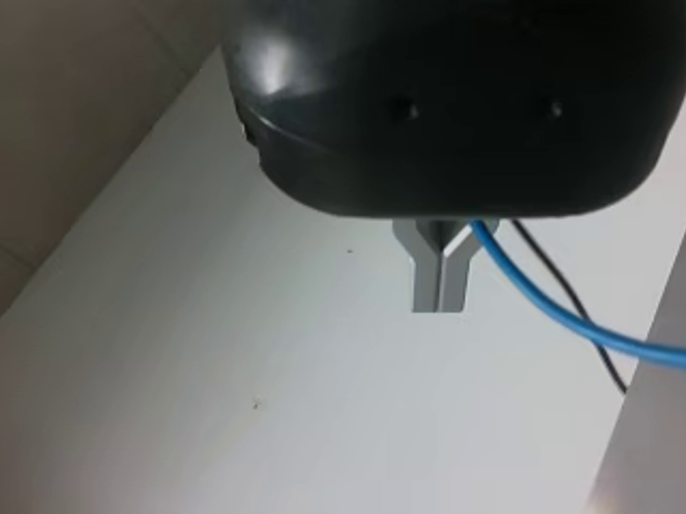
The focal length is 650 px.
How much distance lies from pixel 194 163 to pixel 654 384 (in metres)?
1.97

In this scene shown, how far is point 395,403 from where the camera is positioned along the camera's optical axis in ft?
3.79

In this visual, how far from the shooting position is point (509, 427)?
40.02 inches

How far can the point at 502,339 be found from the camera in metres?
1.13

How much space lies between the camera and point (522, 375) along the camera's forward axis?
3.480 feet

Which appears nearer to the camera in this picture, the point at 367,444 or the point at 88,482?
the point at 367,444

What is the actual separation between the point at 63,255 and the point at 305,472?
134.1cm

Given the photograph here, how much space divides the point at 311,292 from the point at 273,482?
43.0 centimetres

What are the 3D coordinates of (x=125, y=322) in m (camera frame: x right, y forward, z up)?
(-0.571, 1.757, -0.173)

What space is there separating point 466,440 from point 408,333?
263mm

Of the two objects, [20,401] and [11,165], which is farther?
[11,165]

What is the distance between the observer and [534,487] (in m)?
0.94

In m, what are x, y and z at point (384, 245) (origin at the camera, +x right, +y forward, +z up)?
(0.092, 1.434, 0.026)

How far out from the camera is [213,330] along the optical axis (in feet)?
5.09

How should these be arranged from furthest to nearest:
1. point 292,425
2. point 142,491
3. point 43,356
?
point 43,356
point 142,491
point 292,425

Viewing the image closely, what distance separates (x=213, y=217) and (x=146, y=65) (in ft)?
2.62

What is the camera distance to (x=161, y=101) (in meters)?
2.41

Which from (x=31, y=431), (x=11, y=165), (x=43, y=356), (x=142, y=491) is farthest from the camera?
(x=11, y=165)

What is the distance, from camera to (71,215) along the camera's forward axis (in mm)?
2229

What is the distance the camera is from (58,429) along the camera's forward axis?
63.81 inches

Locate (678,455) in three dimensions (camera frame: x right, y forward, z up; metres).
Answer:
(0.135, 0.253, -0.080)

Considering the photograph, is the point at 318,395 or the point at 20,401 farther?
the point at 20,401

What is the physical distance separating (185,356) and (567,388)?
90.2 centimetres
